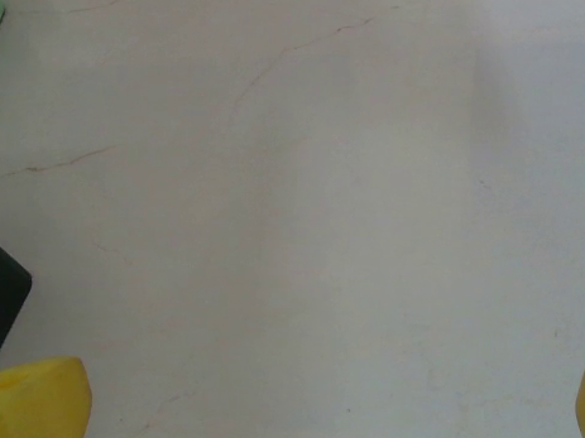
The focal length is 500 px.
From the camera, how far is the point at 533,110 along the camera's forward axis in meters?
0.220

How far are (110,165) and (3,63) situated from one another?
160 mm

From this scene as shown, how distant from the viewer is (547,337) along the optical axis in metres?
0.158

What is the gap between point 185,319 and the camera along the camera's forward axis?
19.2cm

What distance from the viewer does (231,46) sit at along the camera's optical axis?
30.5 centimetres

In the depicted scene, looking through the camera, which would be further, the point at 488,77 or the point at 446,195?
the point at 488,77

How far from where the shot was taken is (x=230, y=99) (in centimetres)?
27.1

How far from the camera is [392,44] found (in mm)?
273

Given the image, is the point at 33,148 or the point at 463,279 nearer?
the point at 463,279

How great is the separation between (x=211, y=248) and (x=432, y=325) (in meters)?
0.095

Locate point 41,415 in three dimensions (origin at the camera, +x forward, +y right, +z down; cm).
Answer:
(8.5, -4.1, 3.2)

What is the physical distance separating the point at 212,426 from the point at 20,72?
0.283 metres

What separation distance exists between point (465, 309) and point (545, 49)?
6.21 inches

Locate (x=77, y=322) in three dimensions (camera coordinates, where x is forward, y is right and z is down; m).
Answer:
(0.202, -0.084, 0.041)

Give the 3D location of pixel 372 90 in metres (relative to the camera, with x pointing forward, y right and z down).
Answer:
(0.252, 0.041, -0.066)

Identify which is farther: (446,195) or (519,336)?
(446,195)

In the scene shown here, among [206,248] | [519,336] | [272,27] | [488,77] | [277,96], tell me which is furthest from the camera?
[272,27]

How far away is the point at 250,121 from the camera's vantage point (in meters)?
0.256

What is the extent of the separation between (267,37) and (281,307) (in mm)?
186

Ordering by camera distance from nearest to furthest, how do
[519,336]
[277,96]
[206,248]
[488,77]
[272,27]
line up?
[519,336] → [206,248] → [488,77] → [277,96] → [272,27]

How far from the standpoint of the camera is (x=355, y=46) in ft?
0.916

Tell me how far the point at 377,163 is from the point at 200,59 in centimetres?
14.3

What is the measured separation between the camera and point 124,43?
0.333 metres
